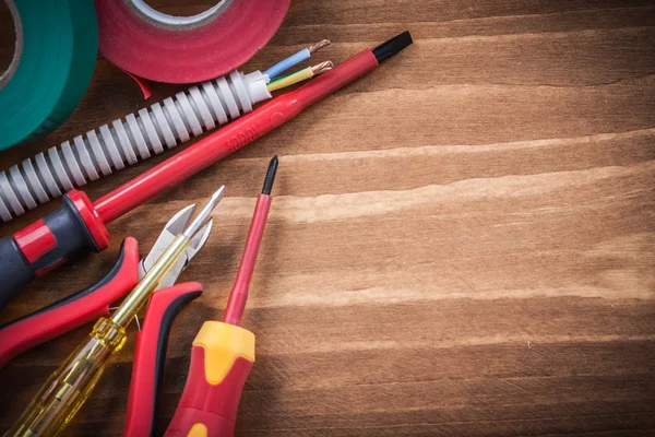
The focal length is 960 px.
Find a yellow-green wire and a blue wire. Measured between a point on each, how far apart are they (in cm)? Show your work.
Yellow-green wire: pixel (292, 79), depth ≈ 36.5 cm
Blue wire: pixel (287, 63), depth ≈ 36.7 cm
Gap across the image ≈ 0.6 cm
Depth gap = 36.7 - 36.5 = 0.2 cm
Total distance = sqrt(gap across the image^2 + depth gap^2) = sqrt(0.6^2 + 0.2^2) = 0.6 cm
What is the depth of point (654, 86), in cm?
37.5
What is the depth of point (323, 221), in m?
0.37
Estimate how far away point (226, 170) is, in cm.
36.9
